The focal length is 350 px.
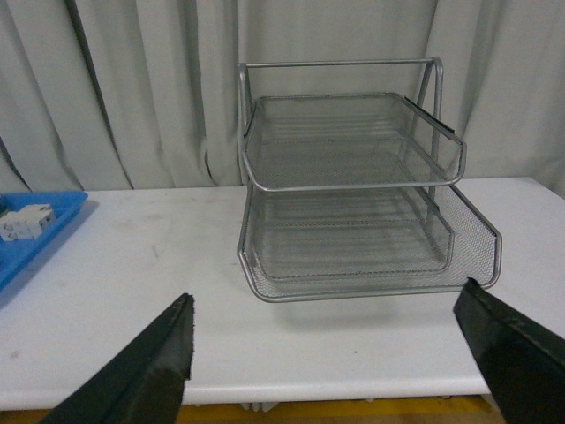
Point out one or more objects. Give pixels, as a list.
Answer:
- rack (353, 199)

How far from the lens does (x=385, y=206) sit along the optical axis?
65.5 centimetres

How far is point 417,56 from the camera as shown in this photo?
631 mm

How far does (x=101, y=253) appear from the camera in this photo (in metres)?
0.579

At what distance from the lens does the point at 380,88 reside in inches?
25.72

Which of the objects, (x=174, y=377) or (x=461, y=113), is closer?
(x=174, y=377)

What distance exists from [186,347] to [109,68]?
0.665 m

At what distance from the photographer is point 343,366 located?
0.382m

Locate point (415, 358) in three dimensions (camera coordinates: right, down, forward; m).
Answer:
(0.146, 0.157, 0.386)

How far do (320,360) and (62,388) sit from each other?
0.279m

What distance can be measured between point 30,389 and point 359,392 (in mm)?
349

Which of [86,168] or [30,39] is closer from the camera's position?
[30,39]

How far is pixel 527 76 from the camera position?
24.95 inches

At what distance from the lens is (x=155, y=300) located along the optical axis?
48.1 cm

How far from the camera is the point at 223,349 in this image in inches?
16.00

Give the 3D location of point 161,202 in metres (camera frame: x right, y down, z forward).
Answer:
(-0.247, -0.028, 0.719)

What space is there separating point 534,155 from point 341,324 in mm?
604

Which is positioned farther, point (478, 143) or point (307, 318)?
point (478, 143)
